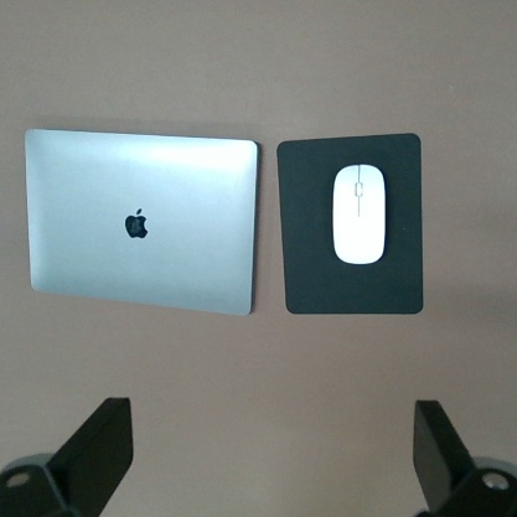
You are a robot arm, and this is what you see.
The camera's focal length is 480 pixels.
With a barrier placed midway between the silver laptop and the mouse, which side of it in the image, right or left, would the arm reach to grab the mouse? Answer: right
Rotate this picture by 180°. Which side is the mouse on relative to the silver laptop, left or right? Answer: left
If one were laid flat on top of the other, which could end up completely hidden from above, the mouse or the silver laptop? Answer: the mouse
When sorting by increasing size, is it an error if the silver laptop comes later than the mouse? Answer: no
